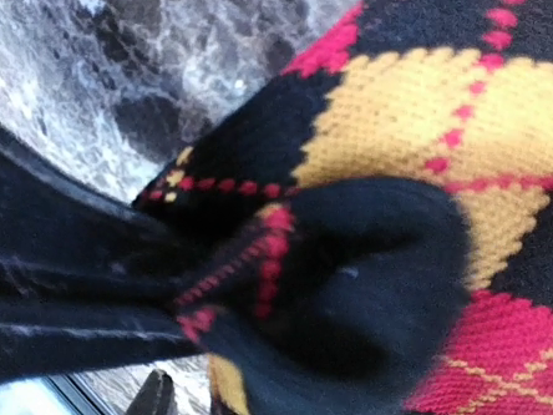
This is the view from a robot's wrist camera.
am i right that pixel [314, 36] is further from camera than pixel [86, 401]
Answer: no
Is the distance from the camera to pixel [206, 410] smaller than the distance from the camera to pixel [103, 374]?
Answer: yes
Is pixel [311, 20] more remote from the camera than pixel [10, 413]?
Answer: no
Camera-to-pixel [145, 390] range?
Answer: 85 mm
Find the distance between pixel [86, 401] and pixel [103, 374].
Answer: 48 mm
